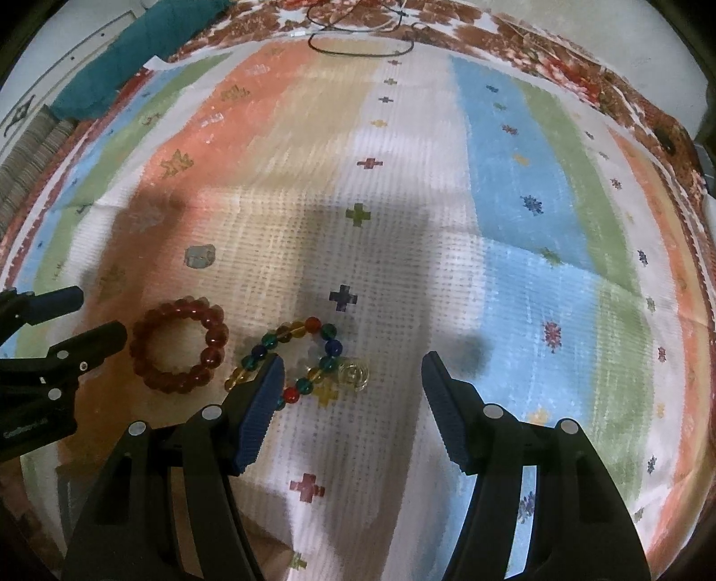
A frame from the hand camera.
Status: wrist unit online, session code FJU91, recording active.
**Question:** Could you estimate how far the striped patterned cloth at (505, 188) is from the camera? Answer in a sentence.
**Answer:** Looking through the camera, the striped patterned cloth at (505, 188) is about 19.5 cm away.

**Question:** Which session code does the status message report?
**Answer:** The session code is FJU91.

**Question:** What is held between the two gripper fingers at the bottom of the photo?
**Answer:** Nothing; the fingers are open.

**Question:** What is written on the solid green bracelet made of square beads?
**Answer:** No bracelet here is solid green with square beads; one is reddish-brown and one multicolored, both with round beads.

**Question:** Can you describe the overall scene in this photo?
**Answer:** Two beaded bracelets, one reddish-brown and one multicolored, lie on a striped cloth decorated with small crosses and star-like shapes. Black gripper fingers reach in from the bottom, and another black gripper part shows at the left edge. Behind the striped cloth is a brown and white floral fabric with a thin dark cord on it.

